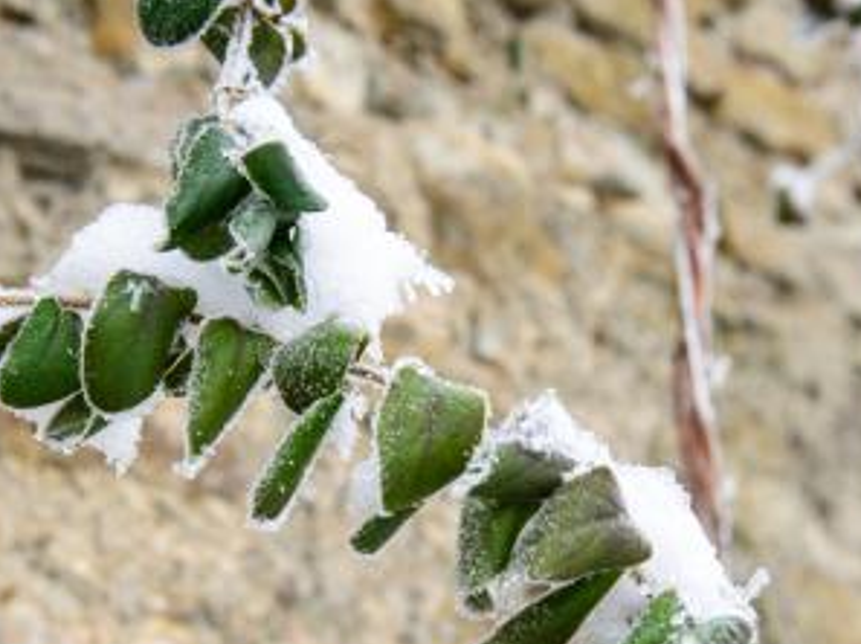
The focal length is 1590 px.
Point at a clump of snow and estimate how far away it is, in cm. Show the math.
Position in the image: (326, 250)
Edge pixels: (68, 248), (450, 279)
Size in pixels = √((450 - 68)² + (279 - 248)²) = 383 px
Real size ≈ 7.7 cm
Depth = focal length × real size / size in pixels = 1590 × 7.7 / 383 = 32.0 cm
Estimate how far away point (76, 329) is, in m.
0.32
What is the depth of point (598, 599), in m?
0.32
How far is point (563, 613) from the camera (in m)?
0.32
